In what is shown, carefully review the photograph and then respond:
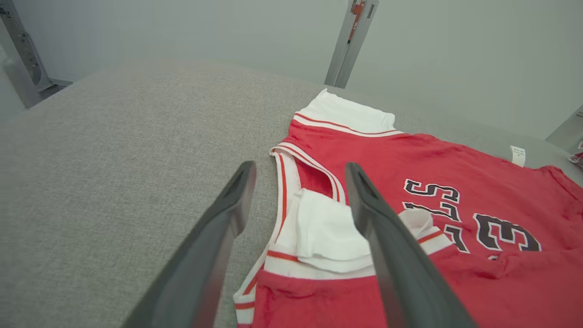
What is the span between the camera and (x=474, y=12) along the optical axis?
2.007 feet

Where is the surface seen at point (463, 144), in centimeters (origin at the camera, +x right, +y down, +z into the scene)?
(25.5, -1.8, 32.4)

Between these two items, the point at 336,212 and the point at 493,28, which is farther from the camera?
the point at 493,28

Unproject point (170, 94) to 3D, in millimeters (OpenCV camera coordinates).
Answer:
(-163, -82, 294)

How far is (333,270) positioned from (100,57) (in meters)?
0.95

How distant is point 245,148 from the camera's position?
241 mm

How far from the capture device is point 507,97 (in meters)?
0.78

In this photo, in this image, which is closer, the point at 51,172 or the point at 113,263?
the point at 113,263

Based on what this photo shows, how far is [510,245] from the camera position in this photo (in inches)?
8.56

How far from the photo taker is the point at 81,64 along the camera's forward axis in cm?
71.8

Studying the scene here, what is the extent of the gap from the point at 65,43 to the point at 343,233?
101.2 cm

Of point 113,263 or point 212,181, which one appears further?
point 212,181

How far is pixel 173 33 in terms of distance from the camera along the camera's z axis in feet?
2.18

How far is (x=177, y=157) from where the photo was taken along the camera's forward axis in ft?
0.71

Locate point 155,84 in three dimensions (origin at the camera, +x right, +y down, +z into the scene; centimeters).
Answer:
(-19.3, -10.3, 31.2)

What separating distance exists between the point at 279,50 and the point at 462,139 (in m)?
0.55

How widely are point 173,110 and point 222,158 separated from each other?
0.345 ft

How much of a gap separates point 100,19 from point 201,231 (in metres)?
0.90

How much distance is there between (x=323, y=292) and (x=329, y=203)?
0.217 ft

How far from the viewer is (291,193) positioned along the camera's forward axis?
0.680 feet

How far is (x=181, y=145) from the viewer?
8.96 inches

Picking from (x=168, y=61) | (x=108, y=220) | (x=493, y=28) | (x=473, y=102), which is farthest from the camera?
(x=473, y=102)

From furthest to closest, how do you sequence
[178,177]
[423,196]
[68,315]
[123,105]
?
[123,105] → [423,196] → [178,177] → [68,315]
